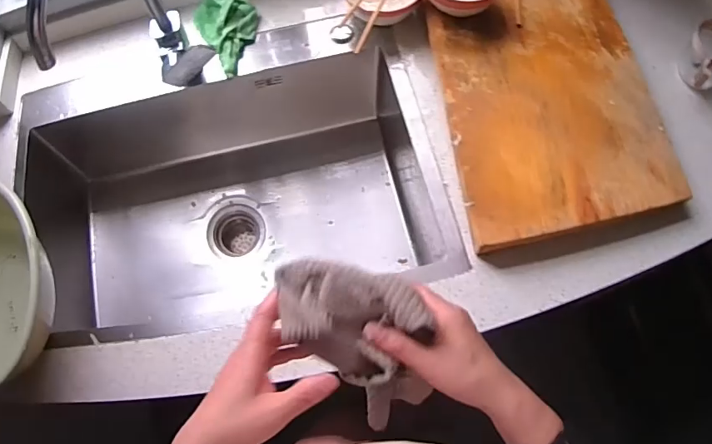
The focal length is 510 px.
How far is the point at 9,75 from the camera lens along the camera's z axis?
0.749m

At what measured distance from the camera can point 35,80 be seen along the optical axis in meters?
0.779

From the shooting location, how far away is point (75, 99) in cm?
76.5

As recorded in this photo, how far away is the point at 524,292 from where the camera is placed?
24.90 inches

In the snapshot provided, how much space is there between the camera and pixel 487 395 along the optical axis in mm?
364

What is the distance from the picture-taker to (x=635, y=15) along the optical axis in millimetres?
757

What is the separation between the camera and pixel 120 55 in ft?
2.560

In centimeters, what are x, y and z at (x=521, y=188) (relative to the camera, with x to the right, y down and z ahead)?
(20.9, -3.8, 62.7)

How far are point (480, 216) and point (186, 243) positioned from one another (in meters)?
0.549

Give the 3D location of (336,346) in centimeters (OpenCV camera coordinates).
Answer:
(-1.6, 9.6, 38.2)

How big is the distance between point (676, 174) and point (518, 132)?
0.796 feet

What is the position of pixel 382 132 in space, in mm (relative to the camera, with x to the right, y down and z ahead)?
(49, -164, 934)

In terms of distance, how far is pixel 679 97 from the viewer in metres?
0.693

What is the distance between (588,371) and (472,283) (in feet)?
2.777

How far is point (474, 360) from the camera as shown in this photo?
14.62 inches

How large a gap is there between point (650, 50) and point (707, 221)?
30.8 centimetres

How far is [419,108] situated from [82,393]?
0.636 metres
